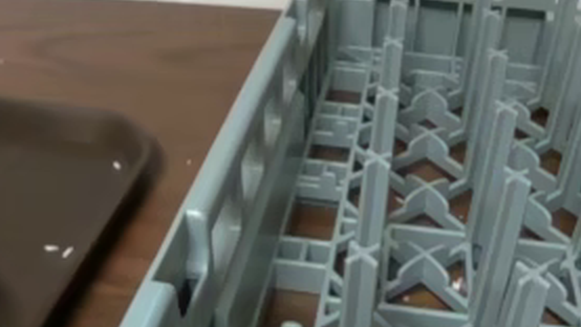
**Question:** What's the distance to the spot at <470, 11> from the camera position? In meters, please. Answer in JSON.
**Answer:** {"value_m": 0.486}

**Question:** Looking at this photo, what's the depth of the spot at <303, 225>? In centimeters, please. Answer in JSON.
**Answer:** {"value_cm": 36.1}

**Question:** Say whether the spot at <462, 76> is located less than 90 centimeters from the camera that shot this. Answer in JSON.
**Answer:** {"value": true}

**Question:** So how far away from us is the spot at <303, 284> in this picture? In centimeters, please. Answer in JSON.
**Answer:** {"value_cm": 32.1}

